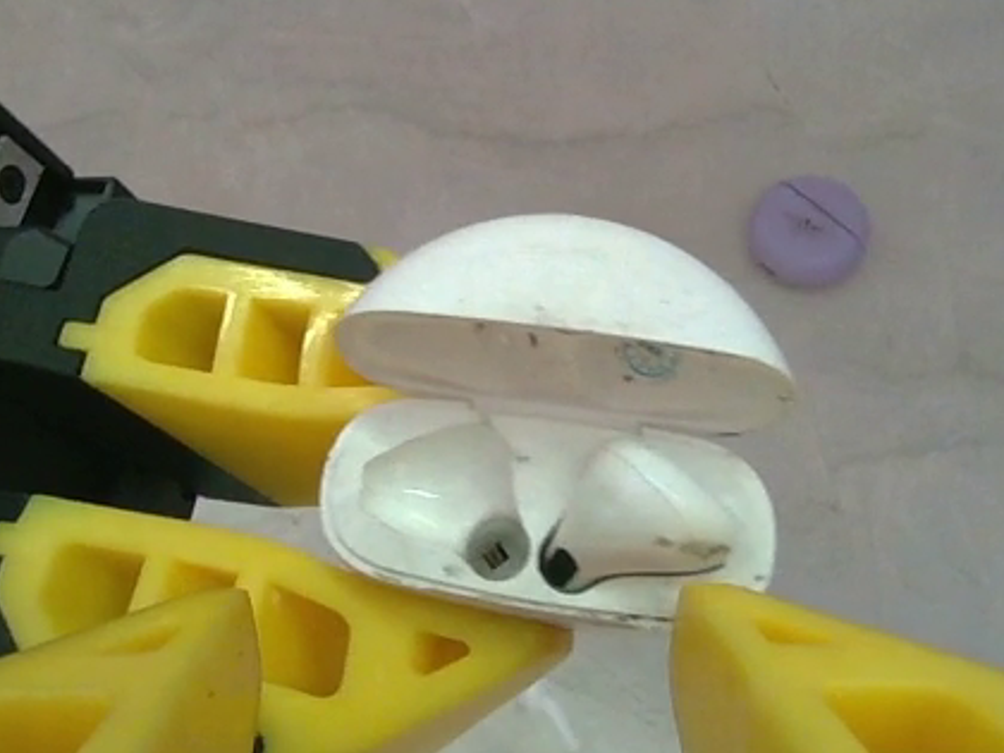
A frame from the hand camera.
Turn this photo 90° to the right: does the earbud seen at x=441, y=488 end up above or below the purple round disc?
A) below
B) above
B)
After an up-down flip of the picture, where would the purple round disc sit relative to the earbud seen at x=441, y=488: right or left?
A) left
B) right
B)
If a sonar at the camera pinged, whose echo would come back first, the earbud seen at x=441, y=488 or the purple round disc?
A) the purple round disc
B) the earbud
B)
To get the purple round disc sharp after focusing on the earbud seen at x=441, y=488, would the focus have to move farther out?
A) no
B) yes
B)
